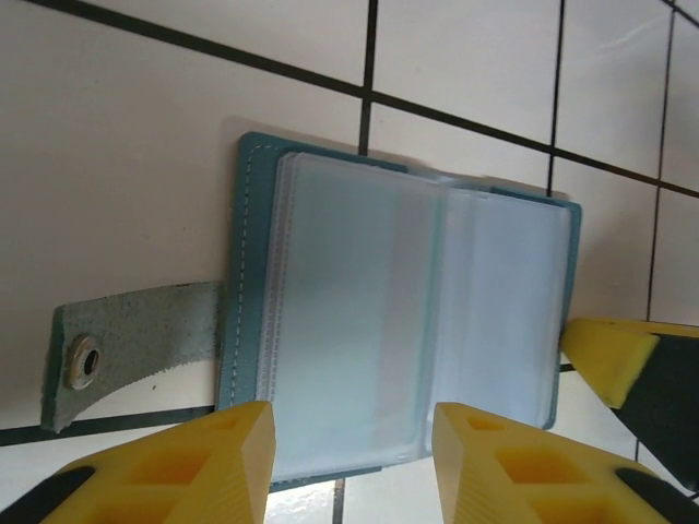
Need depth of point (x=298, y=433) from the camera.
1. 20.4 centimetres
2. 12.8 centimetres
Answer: 2
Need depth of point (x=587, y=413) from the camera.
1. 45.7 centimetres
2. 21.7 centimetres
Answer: 2
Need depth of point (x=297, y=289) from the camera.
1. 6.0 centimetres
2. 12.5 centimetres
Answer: 2
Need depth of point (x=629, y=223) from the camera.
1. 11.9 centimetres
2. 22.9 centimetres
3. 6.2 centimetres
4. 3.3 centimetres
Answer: 2
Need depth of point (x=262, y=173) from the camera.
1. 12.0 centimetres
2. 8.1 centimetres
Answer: 1
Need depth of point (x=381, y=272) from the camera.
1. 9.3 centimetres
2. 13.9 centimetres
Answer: 2
